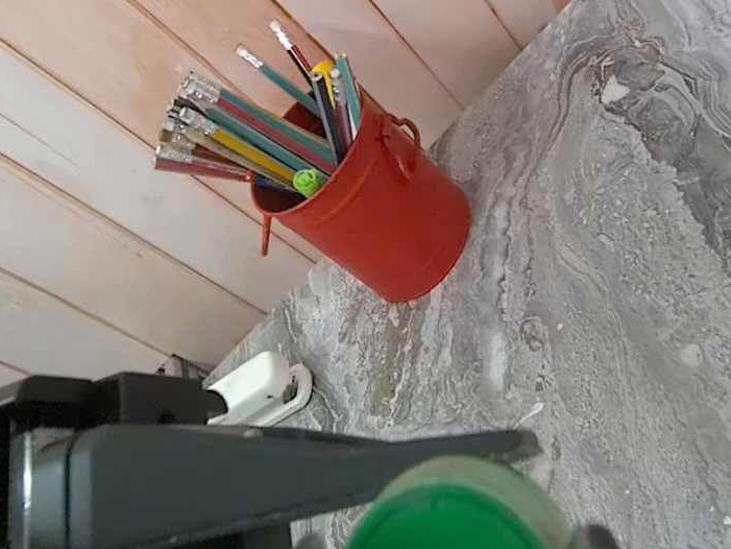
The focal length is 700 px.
If I drew a straight line from the surface at column 505, row 512 to the surface at column 564, row 493, how long would it be? Reply in plain English.
Answer: The distance of the surface at column 505, row 512 from the surface at column 564, row 493 is about 28.2 centimeters.
Along the viewing direction, how far away is the surface at column 616, row 403? Reply in plain English.
Answer: The picture puts the surface at column 616, row 403 at a depth of 35.1 centimeters.
What distance separates the surface at column 564, row 493 from the camera? Reply in plain English.
Answer: Along the camera's viewing axis, the surface at column 564, row 493 is 35.2 centimeters out.
If I'm looking through this camera, how far away is the surface at column 581, row 347? Reply in plain English.
Answer: Along the camera's viewing axis, the surface at column 581, row 347 is 37.9 centimeters out.
Along the camera's optical axis, how much farther is the surface at column 178, row 50 than the surface at column 505, row 512? Reply in plain English.
Answer: Subtracting the depth of the surface at column 505, row 512 from that of the surface at column 178, row 50 gives 42.9 centimeters.
Estimate the camera's range to the surface at column 722, row 256. Reply in plain English.
Answer: The surface at column 722, row 256 lies at roughly 34.0 centimeters from the camera.
Guess how far the surface at column 91, row 312 is from the lens. Reply in plain English.
Answer: The surface at column 91, row 312 sits 63.4 centimeters from the camera.
Find the real distance, not the image one, between the surface at column 616, row 403 and the surface at column 178, row 50. Reply in plain English.
Answer: The distance from the surface at column 616, row 403 to the surface at column 178, row 50 is 38.0 centimeters.
